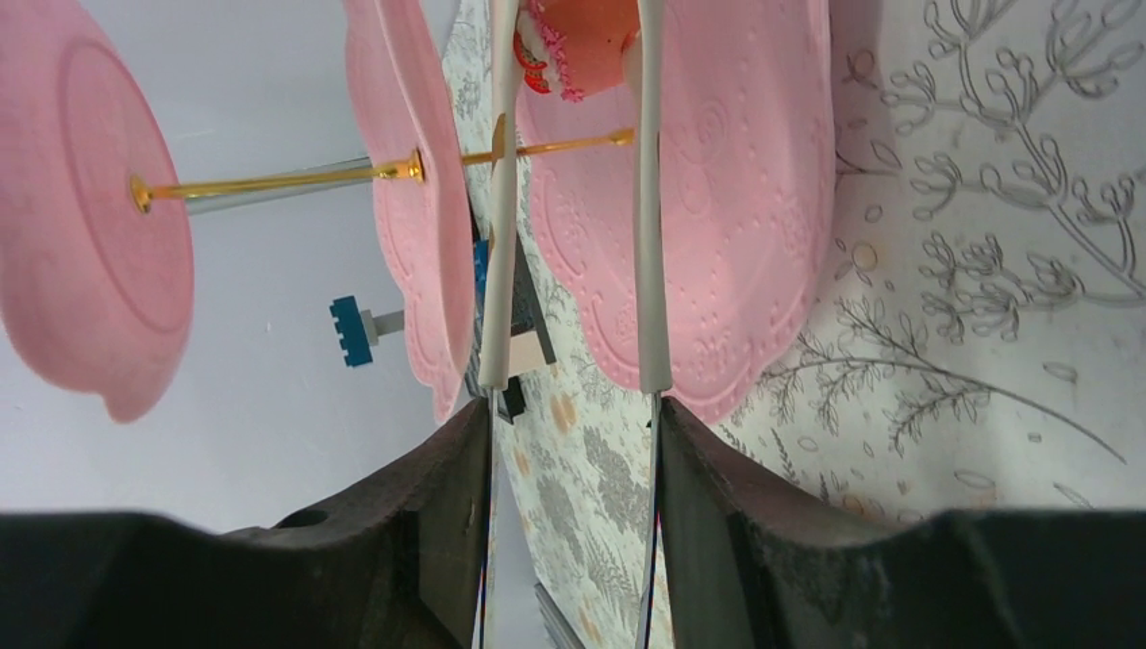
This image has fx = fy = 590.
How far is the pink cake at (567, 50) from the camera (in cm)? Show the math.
Physical size ≈ 3.0 cm
Endpoints: (515, 50), (625, 50)
Size in the image = 625 - 515 = 110 px
Distance = focal length × physical size / size in the image = 590 × 3.0 / 110 = 16.1 cm
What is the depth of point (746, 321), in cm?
22.5
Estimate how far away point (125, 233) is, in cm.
18.5
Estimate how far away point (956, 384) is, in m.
0.16
